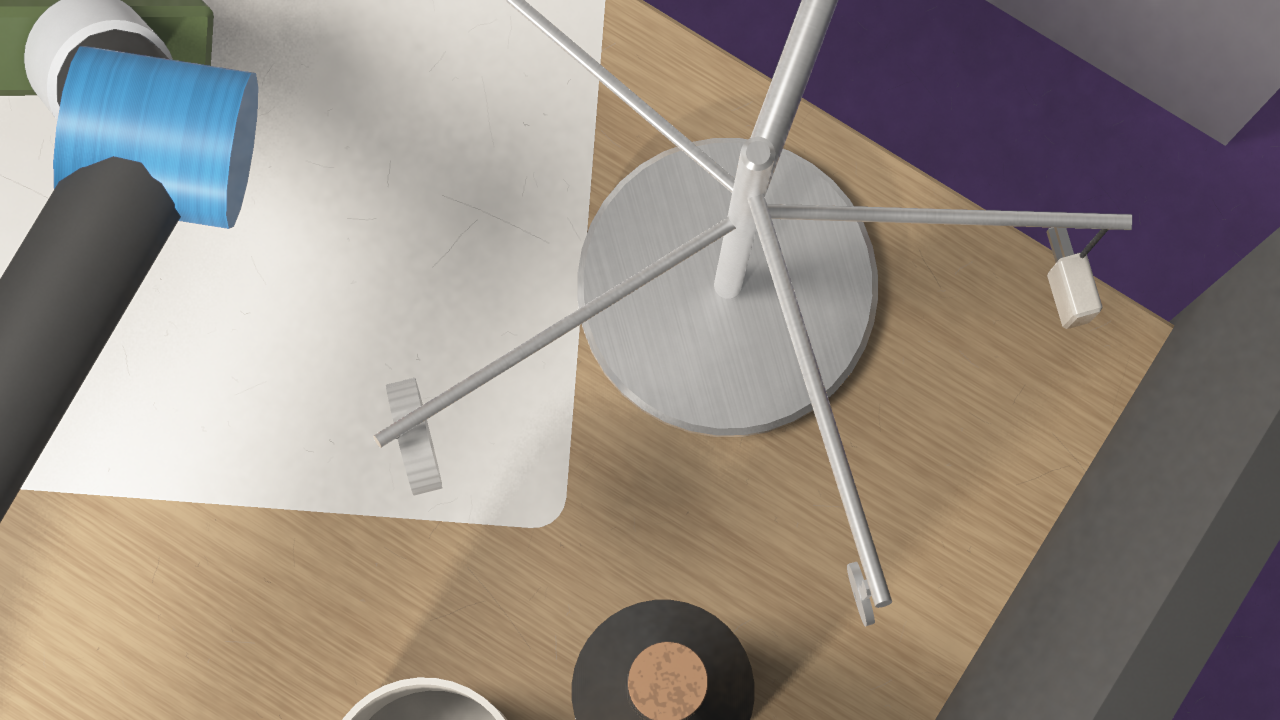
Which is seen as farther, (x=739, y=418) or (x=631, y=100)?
(x=739, y=418)

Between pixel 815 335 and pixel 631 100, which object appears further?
pixel 815 335

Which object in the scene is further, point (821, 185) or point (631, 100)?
point (821, 185)

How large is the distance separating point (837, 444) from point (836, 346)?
1.022ft

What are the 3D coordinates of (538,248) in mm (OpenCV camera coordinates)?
(-48, -53, 1606)

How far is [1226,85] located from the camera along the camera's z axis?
231.1cm

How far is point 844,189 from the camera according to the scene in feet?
5.287

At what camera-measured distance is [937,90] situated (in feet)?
8.037

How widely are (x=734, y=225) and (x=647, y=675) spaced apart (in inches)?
8.38

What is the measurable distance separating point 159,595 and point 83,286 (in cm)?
33.6

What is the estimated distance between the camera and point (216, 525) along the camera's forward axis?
62.53 inches

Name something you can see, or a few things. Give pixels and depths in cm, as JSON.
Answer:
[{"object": "plug", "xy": [1072, 282], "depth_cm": 146.1}, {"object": "key", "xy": [861, 593], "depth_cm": 130.8}]

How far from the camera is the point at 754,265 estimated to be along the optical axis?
5.223ft

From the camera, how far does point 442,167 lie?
5.285 ft

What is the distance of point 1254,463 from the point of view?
101.4 cm

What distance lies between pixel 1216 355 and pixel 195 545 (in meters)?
0.521

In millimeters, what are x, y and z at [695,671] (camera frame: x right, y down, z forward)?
(21, 118, 1281)

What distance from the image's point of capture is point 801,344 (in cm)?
129.6
